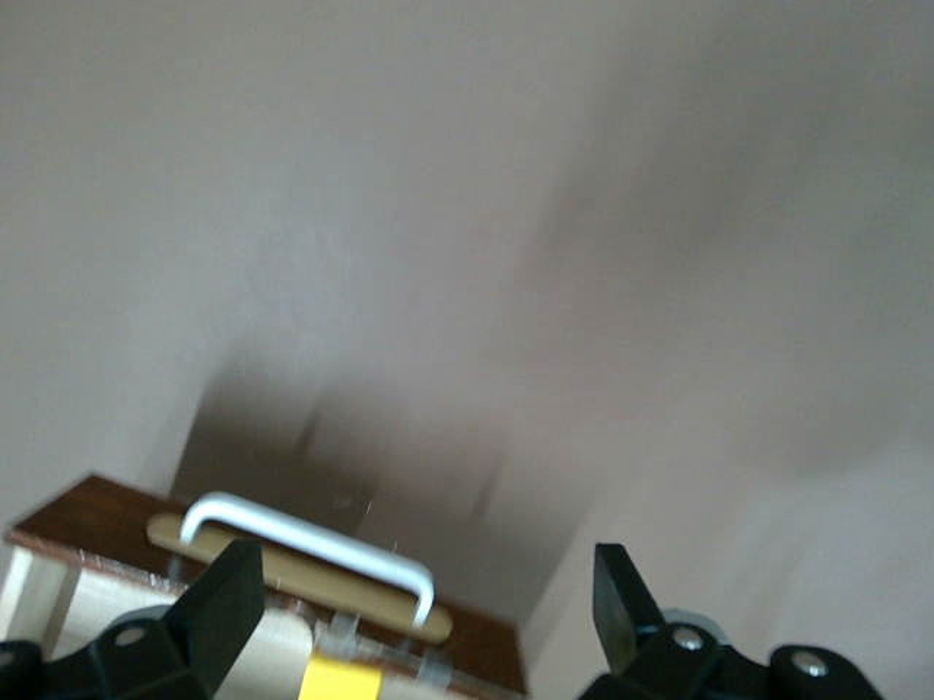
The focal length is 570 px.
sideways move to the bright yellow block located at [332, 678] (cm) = 7.6 to the left
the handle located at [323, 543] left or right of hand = left
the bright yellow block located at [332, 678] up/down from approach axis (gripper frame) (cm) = 17.1 down
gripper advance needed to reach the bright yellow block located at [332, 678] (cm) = 17.6
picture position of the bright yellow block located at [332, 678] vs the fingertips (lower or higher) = lower
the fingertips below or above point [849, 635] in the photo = above
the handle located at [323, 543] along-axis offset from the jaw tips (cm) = 19.0
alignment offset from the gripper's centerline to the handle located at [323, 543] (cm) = 8.2 to the left / 8.5 down
